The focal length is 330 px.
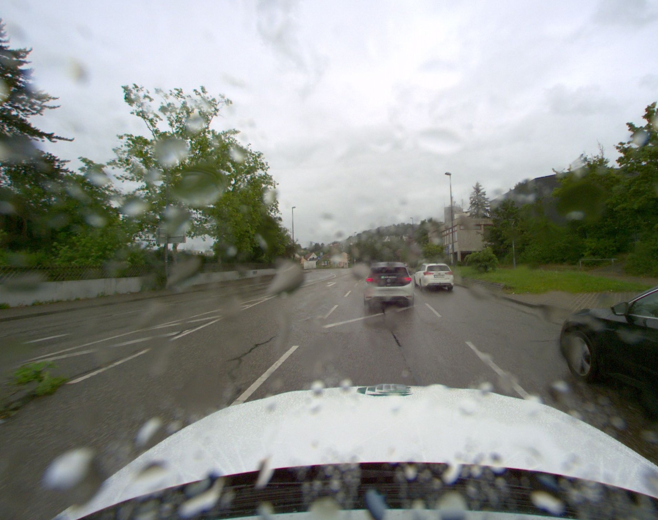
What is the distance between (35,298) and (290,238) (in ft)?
125

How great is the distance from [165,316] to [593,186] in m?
29.2

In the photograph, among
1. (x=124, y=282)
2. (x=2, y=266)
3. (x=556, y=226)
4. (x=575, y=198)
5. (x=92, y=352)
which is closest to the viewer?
(x=92, y=352)

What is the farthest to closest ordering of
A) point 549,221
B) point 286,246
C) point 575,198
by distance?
point 286,246 > point 549,221 > point 575,198

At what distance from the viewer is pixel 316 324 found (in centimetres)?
841

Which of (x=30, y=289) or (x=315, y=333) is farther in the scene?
(x=30, y=289)

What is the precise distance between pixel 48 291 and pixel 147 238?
2270 centimetres

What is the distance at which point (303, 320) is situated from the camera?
909cm

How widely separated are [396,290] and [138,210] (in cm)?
2683

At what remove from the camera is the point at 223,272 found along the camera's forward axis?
31924 millimetres

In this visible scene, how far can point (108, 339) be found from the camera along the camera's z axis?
7.76m

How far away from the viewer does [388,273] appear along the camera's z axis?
10837 millimetres

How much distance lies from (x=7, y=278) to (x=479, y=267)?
2339 cm

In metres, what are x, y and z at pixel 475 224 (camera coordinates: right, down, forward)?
(22.18, -5.34, 47.44)

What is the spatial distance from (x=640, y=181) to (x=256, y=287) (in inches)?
1014

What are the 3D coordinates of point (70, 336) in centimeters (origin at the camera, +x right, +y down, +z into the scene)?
(-567, 168, 843)

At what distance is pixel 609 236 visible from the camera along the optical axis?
76.9 feet

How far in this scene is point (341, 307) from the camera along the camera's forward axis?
1132cm

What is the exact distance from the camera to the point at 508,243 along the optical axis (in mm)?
32853

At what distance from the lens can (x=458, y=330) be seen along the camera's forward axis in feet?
23.2

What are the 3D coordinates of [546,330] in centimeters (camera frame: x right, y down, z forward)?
(467, 150, 652)

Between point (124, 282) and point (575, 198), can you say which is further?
point (575, 198)

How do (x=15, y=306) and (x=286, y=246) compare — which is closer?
(x=15, y=306)
